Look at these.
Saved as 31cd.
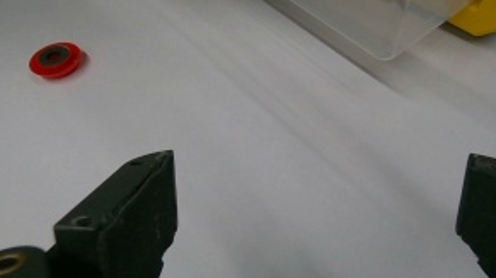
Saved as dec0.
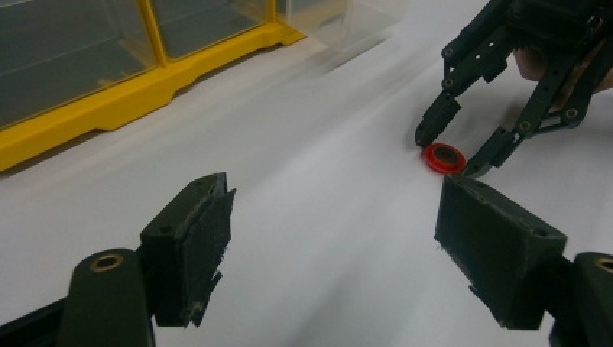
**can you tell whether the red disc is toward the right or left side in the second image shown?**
right

